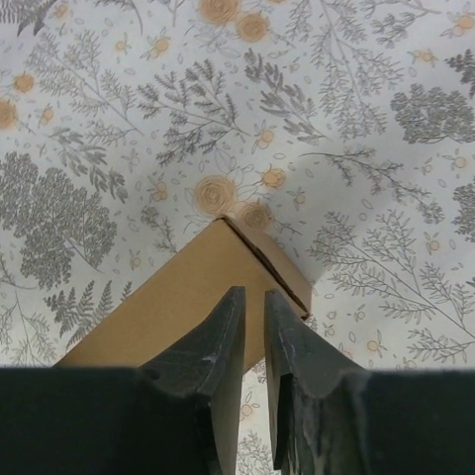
From the wrist camera view, how far is the box at column 233, row 256 from the fingertips? Roughly is fine. Tell me briefly. The box at column 233, row 256 sits 4 cm from the gripper's fingertips.
